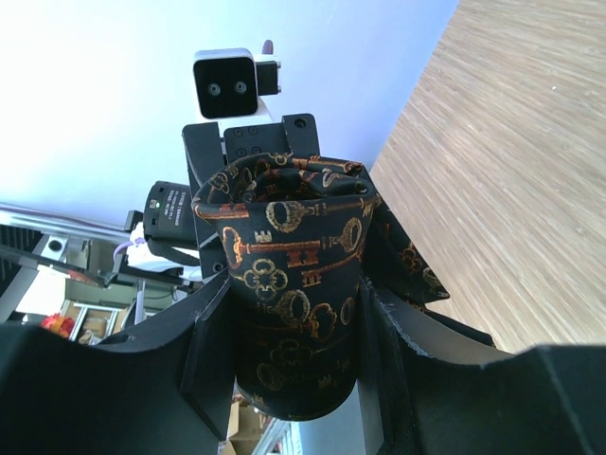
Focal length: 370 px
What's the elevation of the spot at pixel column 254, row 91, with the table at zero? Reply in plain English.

It's 31.0 centimetres up.

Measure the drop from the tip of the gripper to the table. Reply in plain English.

The drop is 29.2 centimetres.

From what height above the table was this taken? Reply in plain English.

It's 34.2 centimetres up.

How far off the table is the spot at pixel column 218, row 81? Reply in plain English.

It's 33.5 centimetres up.

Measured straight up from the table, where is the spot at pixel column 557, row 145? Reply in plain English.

Its height is 0.0 centimetres.

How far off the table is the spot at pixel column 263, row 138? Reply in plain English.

Its height is 30.0 centimetres.

